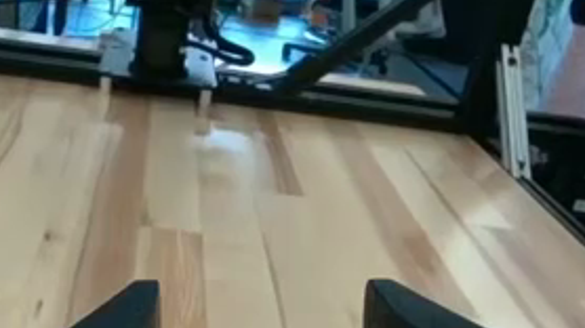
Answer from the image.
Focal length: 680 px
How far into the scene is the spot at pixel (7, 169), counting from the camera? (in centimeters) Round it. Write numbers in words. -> fifty centimetres
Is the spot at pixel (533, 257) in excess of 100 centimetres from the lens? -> no
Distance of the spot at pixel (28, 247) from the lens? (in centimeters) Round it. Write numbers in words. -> forty-one centimetres
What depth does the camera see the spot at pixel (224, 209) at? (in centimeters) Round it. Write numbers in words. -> fifty-two centimetres
